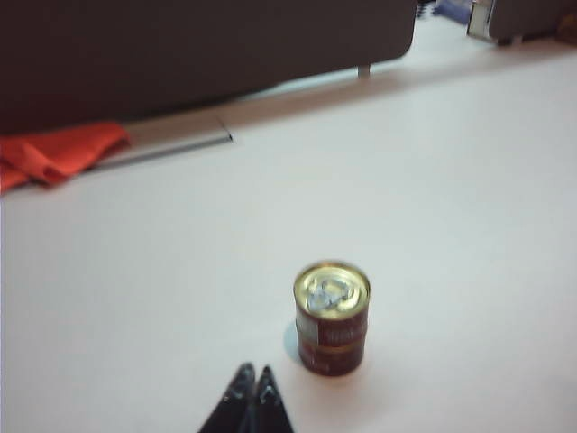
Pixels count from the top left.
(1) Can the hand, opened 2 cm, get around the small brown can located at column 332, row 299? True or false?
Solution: False
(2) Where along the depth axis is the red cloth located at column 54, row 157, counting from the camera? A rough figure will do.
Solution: 57 cm
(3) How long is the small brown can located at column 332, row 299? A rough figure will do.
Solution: 8 cm
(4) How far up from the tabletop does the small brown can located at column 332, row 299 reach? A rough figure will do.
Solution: 7 cm
